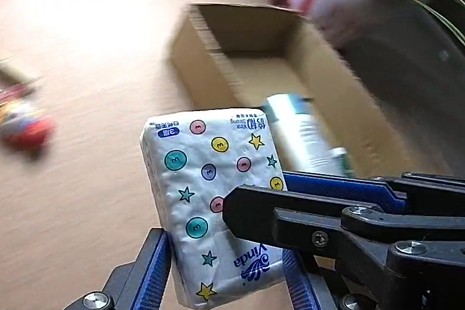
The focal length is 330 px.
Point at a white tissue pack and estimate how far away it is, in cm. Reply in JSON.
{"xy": [198, 155], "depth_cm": 12.0}
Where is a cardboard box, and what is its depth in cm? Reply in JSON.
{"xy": [233, 55], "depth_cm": 35.9}
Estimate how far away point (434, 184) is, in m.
0.120
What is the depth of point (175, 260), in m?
0.111
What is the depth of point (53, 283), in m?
0.171
